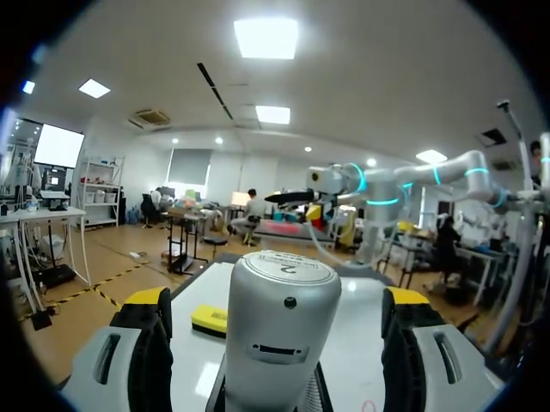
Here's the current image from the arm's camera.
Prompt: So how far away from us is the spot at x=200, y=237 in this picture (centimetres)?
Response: about 330.7 centimetres

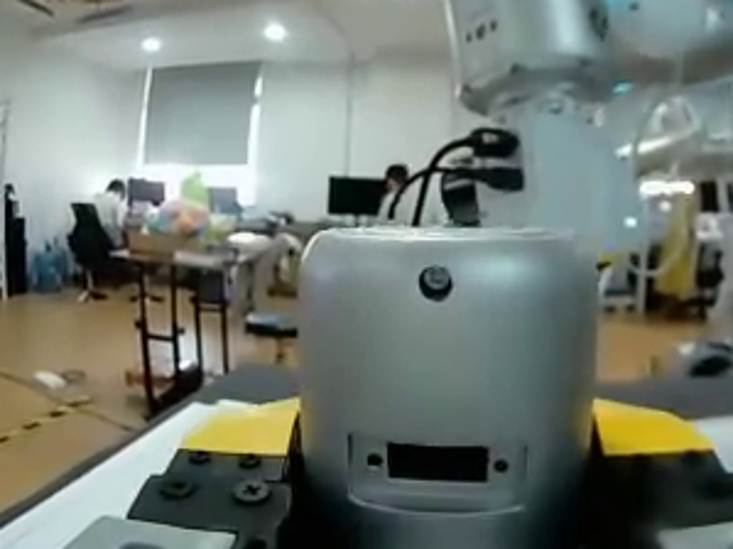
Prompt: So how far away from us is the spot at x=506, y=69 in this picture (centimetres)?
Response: about 23.8 centimetres

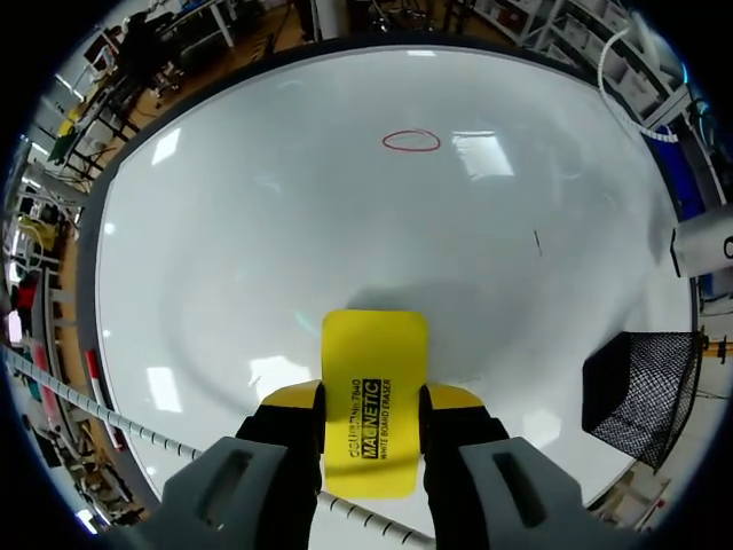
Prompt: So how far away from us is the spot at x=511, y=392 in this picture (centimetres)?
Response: about 12.4 centimetres

